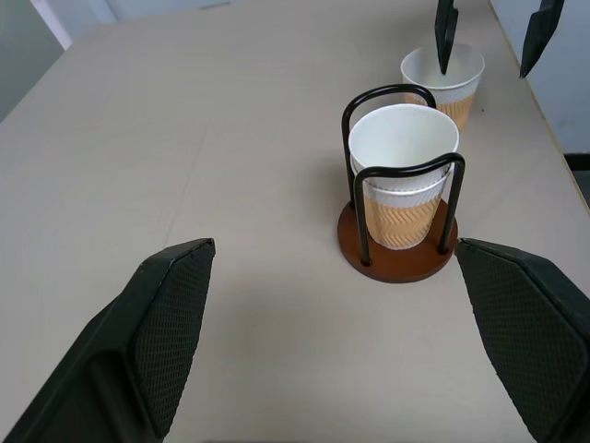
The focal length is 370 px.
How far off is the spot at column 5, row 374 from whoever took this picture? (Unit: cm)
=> 32.1 cm
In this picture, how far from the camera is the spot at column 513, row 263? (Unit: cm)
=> 7.7 cm
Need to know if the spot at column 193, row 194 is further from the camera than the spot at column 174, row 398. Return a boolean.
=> true
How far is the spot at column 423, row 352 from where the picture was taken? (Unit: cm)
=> 26.7 cm
